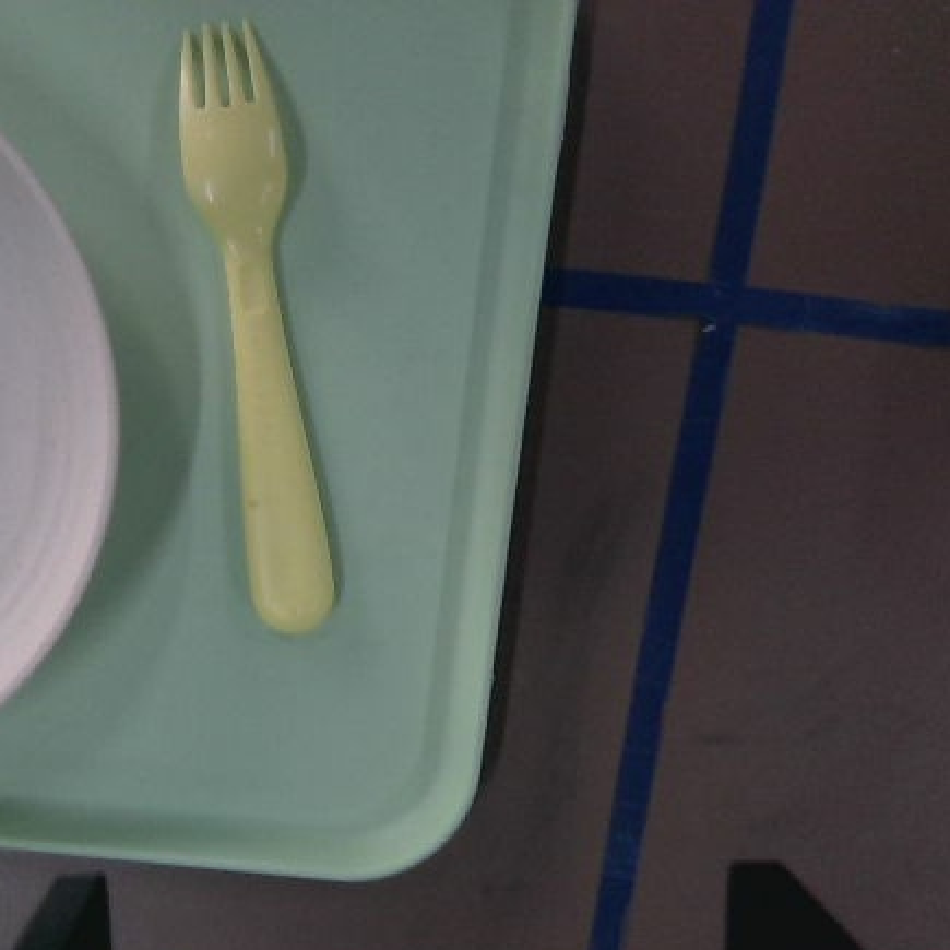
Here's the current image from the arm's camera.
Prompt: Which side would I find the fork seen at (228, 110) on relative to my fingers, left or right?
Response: Left

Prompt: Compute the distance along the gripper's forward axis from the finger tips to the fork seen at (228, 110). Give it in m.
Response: 0.108 m

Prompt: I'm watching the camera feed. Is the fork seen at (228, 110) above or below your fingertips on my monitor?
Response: Above

